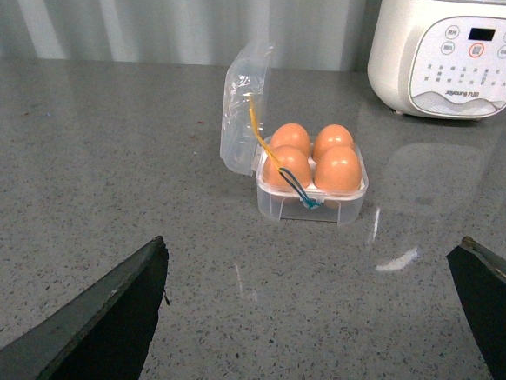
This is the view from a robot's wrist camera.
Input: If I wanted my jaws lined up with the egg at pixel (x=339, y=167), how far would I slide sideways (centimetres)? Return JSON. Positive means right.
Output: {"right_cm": 4.3}
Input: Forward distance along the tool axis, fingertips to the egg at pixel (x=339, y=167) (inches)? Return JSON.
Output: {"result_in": 7.1}
